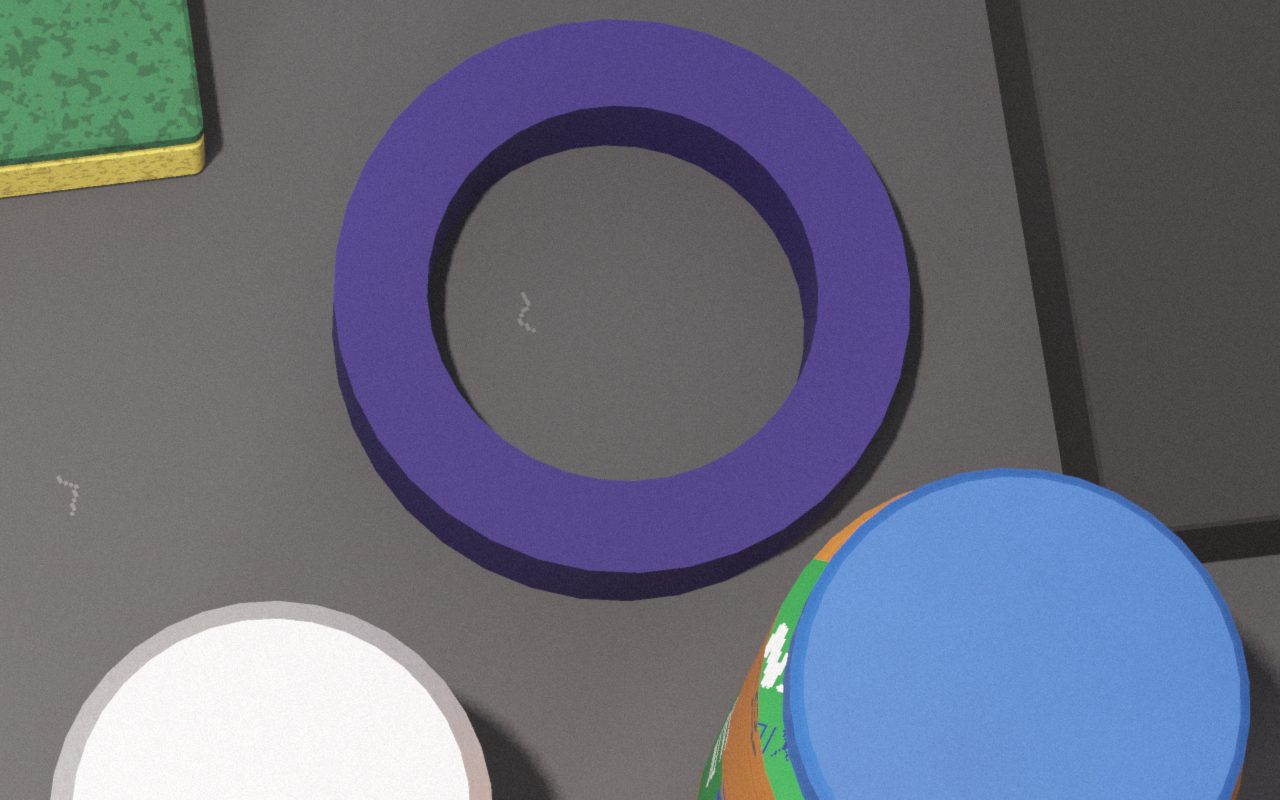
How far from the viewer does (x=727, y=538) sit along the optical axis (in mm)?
832

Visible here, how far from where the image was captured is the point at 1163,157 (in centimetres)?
85.0

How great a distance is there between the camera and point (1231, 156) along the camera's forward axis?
851 mm

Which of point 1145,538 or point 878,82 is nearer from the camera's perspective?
point 1145,538

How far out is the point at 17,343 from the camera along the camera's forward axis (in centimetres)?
85.6

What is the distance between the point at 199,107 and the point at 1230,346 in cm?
20.5

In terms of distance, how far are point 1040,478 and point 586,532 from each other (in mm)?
139

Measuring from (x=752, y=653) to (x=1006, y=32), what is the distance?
0.14 m

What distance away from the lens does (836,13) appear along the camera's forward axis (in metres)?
0.89

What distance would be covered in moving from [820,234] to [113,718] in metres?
0.19

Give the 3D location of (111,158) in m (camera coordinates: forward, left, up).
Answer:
(0.849, 0.103, 0.047)

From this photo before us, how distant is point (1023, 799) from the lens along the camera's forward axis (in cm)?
70.0

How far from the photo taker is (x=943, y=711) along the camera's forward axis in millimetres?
703

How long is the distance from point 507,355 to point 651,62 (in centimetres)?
6.5

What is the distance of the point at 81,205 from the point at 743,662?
0.523ft

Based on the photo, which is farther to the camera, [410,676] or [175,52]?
[175,52]

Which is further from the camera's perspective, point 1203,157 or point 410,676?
point 1203,157

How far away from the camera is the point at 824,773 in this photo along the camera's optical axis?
69.8 cm

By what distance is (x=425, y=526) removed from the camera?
852mm

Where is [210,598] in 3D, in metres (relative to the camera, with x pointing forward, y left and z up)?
(0.845, 0.083, -0.038)

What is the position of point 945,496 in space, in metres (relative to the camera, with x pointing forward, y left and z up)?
(0.712, -0.050, -0.016)
